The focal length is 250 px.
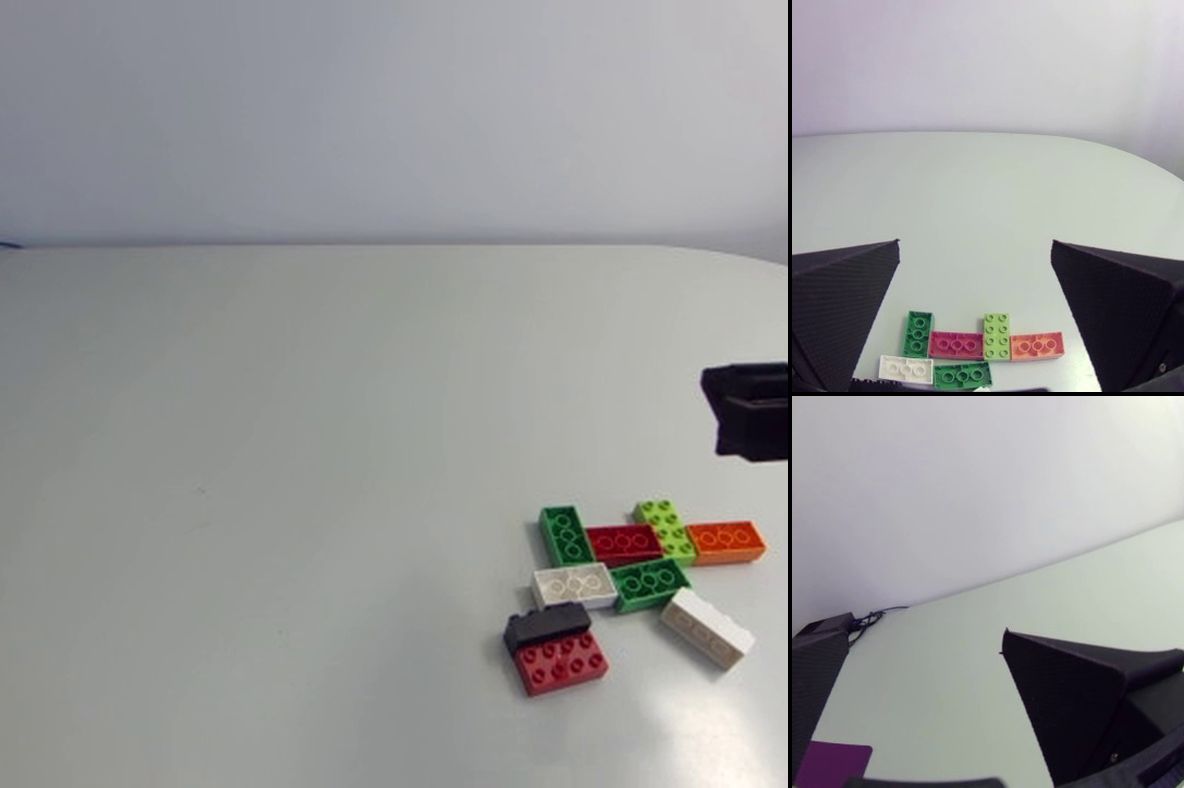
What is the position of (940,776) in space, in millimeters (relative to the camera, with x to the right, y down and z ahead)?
(-43, 244, 257)

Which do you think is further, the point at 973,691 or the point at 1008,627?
the point at 1008,627

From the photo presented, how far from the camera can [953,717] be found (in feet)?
1.166

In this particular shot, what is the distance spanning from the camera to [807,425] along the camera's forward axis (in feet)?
1.733

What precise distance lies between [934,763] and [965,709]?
10.8cm

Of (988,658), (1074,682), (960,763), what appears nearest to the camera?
(1074,682)

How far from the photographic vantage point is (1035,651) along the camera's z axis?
3.58 inches

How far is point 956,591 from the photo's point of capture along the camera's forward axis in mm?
822

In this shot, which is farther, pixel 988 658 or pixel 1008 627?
pixel 1008 627

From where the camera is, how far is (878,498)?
67.1 cm

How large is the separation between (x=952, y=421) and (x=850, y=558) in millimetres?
566

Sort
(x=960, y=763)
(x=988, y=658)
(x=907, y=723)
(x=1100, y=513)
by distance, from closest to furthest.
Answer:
(x=960, y=763)
(x=907, y=723)
(x=988, y=658)
(x=1100, y=513)

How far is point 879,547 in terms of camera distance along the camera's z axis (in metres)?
0.738

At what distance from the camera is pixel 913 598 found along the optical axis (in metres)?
0.822

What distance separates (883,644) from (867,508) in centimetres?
42.8

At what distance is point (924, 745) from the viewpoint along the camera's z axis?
31.0 centimetres

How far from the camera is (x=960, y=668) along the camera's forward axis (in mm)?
466

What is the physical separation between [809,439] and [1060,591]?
0.920 m

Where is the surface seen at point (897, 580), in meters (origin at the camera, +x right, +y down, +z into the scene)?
(-0.304, -0.037, 0.791)

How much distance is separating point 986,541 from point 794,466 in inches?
28.60

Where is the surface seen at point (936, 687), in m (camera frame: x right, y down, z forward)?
(-0.088, 0.179, 0.432)

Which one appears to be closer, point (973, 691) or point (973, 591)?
point (973, 691)

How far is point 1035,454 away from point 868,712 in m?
0.791
